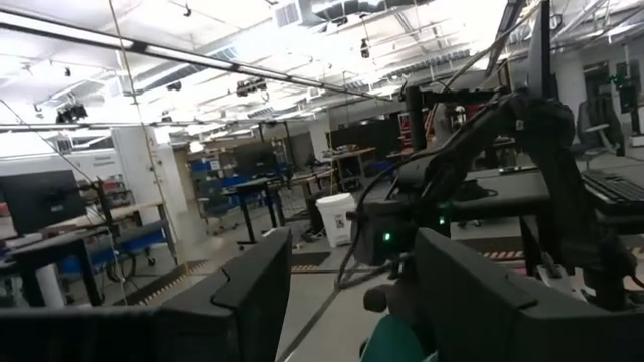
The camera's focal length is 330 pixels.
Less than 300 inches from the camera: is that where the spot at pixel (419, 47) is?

Yes.

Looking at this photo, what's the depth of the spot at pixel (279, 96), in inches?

The camera is 224.8 inches from the spot at pixel (279, 96).

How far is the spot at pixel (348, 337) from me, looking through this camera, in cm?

Roughly 215.3 centimeters from the viewpoint.

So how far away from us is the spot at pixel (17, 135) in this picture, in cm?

I'd say 420.9 centimeters.

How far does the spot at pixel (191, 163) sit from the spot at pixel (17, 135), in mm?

Roughly 2193 millimeters.

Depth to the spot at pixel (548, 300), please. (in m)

It's 0.060 meters away.

